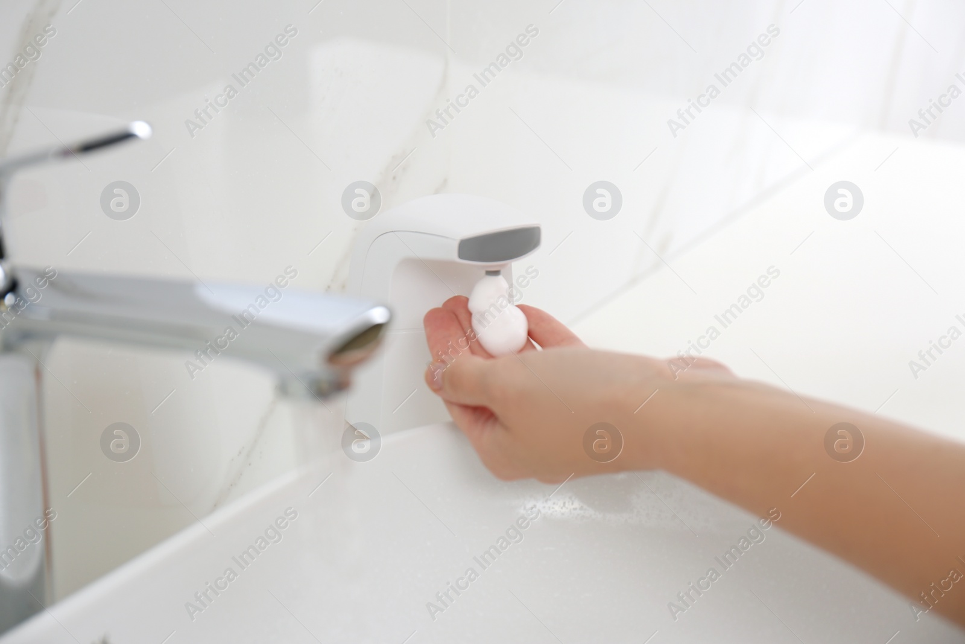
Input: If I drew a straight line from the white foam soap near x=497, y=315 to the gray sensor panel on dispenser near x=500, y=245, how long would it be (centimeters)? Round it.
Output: roughly 5 cm
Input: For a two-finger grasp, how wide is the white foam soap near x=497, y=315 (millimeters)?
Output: roughly 28 mm
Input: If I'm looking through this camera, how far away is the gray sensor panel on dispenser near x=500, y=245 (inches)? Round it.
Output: roughly 20 in
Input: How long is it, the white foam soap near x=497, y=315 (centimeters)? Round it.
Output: roughly 5 cm
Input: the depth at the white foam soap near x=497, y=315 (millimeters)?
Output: roughly 536 mm
